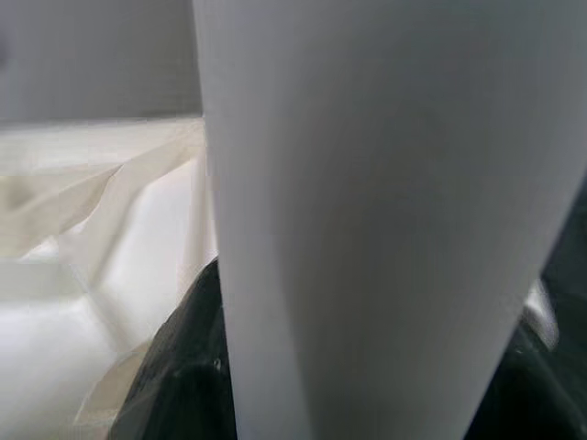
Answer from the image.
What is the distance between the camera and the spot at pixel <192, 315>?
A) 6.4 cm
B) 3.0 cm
A) 6.4 cm
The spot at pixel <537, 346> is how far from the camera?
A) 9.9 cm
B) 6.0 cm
B) 6.0 cm
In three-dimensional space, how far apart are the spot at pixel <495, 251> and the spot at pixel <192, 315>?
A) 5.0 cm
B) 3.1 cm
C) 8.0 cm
A) 5.0 cm
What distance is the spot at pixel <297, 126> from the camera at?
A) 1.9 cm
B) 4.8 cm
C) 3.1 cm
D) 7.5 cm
B) 4.8 cm
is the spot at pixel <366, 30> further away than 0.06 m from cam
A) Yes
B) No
B) No
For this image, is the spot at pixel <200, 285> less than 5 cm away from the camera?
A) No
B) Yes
A) No
